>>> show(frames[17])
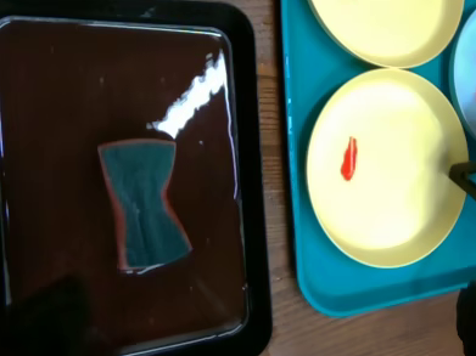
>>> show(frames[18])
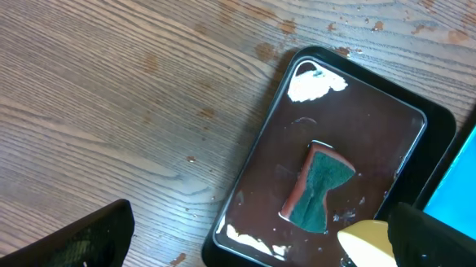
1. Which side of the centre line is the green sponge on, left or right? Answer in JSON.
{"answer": "right"}
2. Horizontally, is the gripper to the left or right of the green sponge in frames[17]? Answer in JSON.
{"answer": "right"}
